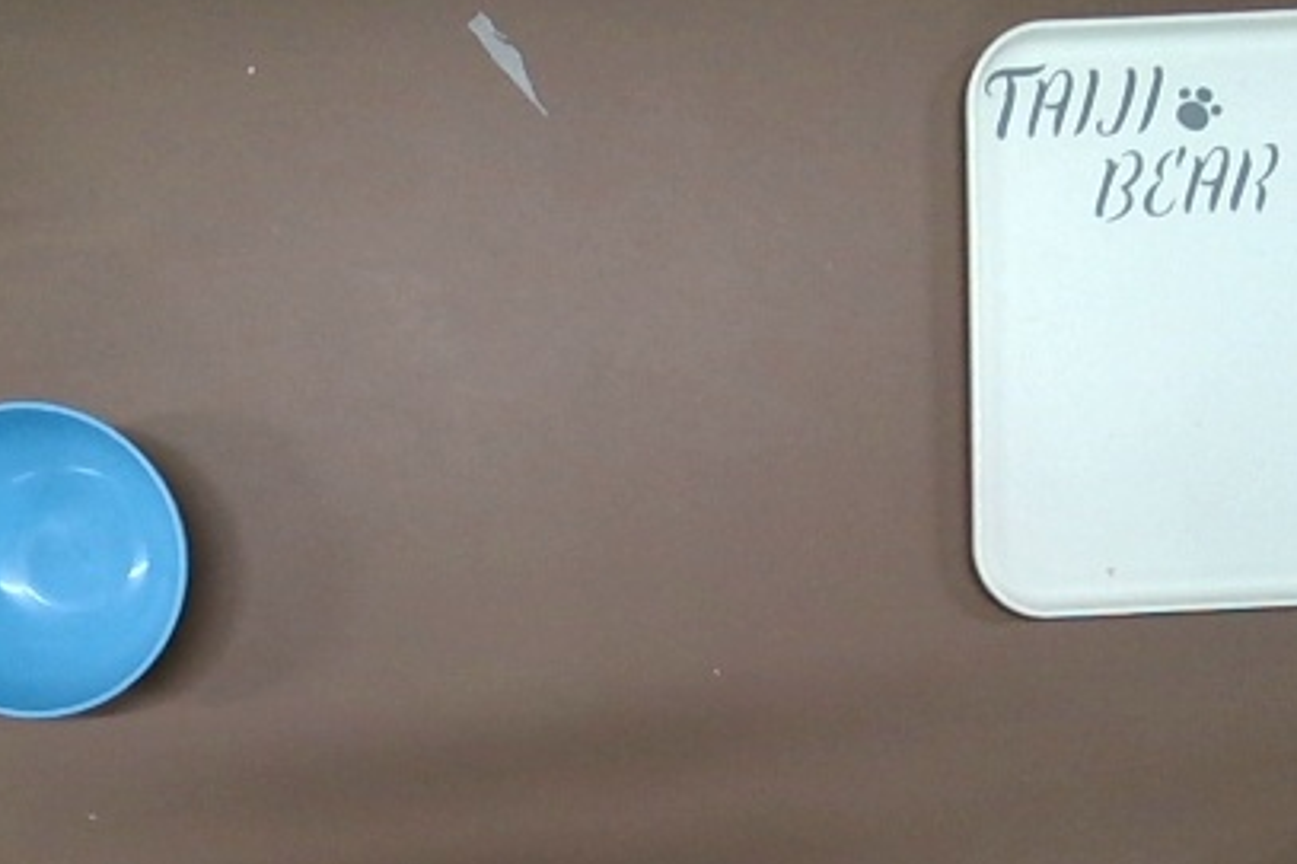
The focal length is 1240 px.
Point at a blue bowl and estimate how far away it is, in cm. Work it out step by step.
Location: (27, 530)
Opposite edges: (30, 403), (30, 715)
Size in pixels = 715 - 403 = 312 px
Real size ≈ 13.5 cm
Depth = focal length * real size / size in pixels = 1240 * 13.5 / 312 = 53.7 cm
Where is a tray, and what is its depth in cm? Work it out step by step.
Location: (1244, 278)
Opposite edges: (1240, 14), (1249, 607)
Size in pixels = sqrt((1249 - 1240)^2 + (607 - 14)^2) = 593 px
Real size ≈ 26.5 cm
Depth = focal length * real size / size in pixels = 1240 * 26.5 / 593 = 55.4 cm
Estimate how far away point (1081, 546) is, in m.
0.56
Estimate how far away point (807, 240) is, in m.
0.56
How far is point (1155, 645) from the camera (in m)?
0.57
